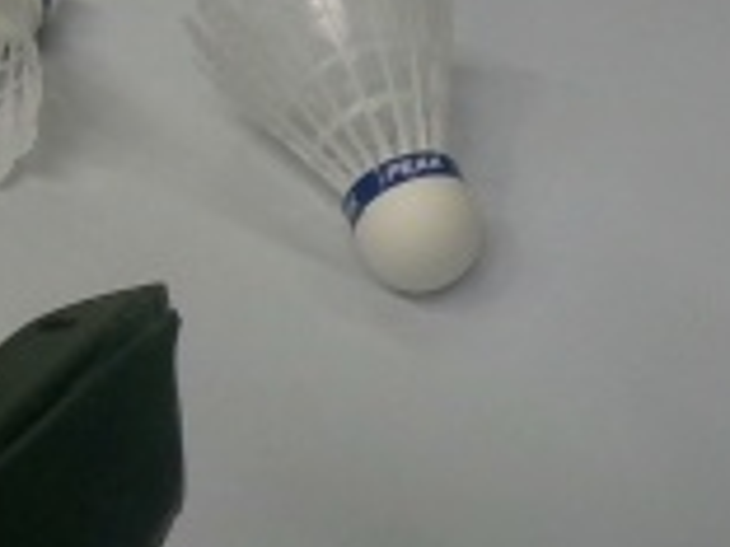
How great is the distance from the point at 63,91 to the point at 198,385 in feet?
0.373

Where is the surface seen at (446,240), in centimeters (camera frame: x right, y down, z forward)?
(1.7, -0.7, 20.5)

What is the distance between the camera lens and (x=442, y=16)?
0.227 m

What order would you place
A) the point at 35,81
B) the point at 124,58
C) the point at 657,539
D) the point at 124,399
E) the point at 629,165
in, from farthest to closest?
the point at 124,58 → the point at 35,81 → the point at 629,165 → the point at 657,539 → the point at 124,399

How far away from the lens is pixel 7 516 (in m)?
0.069

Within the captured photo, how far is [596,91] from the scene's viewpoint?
0.859ft

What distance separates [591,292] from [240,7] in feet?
0.320

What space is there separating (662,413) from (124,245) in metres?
0.128

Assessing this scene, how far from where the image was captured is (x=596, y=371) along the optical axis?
0.202 meters

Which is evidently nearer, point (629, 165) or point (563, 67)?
point (629, 165)

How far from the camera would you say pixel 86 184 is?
26.0 centimetres

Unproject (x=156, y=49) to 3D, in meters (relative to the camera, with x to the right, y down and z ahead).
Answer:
(-0.057, -0.063, 0.297)

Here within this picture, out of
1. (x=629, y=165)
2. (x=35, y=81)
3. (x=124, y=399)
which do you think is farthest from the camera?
(x=35, y=81)

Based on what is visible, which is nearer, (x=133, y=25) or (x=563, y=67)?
(x=563, y=67)

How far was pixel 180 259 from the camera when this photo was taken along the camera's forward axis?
23.9 cm

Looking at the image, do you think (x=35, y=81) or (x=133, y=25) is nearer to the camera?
(x=35, y=81)

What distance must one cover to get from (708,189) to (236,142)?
118 millimetres

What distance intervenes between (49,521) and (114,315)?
0.065 feet

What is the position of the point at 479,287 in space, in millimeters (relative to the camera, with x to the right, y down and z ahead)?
(26, 3, 221)

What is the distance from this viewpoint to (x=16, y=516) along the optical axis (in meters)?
0.070

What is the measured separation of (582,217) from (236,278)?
79 mm

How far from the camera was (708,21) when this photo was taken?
0.276 m

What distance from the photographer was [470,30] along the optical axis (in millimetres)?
286
